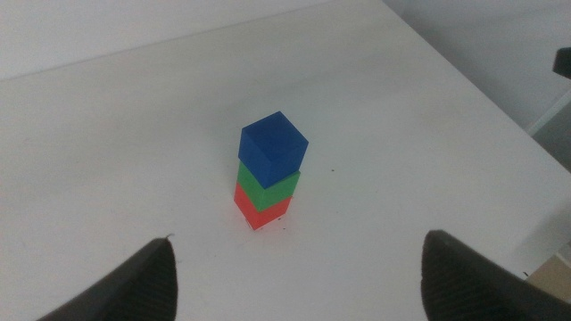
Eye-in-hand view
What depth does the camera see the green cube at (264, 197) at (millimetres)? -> 444 millimetres.
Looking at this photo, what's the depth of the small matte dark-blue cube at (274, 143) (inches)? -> 15.9 inches.
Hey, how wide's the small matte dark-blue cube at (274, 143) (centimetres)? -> 6.8 centimetres.
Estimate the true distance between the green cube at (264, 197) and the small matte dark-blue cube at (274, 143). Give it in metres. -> 0.071 metres.
